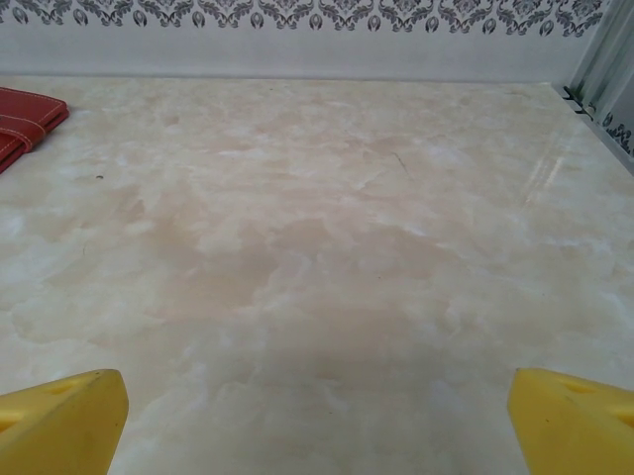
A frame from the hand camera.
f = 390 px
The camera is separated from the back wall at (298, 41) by 40.5 cm.
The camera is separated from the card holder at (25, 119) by 30.5 cm.
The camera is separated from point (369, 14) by 38.9 cm.
